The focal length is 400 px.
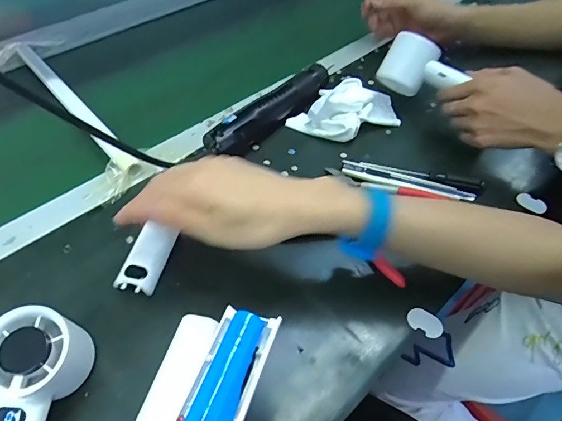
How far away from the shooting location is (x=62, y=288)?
35.3cm

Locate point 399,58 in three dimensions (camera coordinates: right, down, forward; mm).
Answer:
(139, -178, 463)

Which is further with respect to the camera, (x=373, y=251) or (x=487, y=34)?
(x=487, y=34)

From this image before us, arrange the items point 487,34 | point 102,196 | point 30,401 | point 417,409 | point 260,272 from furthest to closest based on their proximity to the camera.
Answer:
point 417,409, point 487,34, point 102,196, point 260,272, point 30,401

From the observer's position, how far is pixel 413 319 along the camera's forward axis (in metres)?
0.333

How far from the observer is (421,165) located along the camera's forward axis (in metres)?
0.500

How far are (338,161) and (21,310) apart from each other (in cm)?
32.8

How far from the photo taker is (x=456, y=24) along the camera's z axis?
1.884ft

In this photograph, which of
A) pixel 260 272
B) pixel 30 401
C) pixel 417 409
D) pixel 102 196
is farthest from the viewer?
pixel 417 409

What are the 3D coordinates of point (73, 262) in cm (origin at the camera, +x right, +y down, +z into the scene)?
(-19.3, 4.9, 37.1)

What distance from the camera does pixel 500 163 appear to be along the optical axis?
460 millimetres

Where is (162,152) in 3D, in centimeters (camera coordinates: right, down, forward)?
(-14.0, -6.8, 46.7)

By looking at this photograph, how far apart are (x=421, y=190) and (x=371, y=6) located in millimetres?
310

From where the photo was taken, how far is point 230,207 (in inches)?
10.76

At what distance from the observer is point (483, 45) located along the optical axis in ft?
1.931

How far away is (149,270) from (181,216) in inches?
3.56

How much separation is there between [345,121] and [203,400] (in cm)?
35.1

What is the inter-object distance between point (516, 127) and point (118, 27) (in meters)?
0.831

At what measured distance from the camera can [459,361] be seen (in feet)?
1.905

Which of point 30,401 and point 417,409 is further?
point 417,409

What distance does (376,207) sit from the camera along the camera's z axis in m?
0.291

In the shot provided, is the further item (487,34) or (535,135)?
(487,34)

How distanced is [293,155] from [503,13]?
1.143 feet
